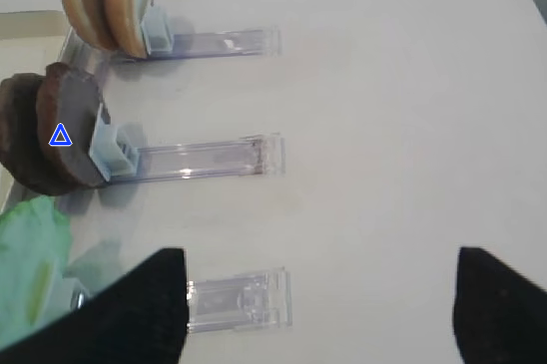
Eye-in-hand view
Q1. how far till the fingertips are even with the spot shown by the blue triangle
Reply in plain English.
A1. The along-axis distance from the fingertips to the spot shown by the blue triangle works out to 0.203 metres.

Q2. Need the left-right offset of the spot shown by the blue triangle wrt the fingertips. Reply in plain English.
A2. The sideways correction needed to align the end effector with the spot shown by the blue triangle is 0.168 metres to the left.

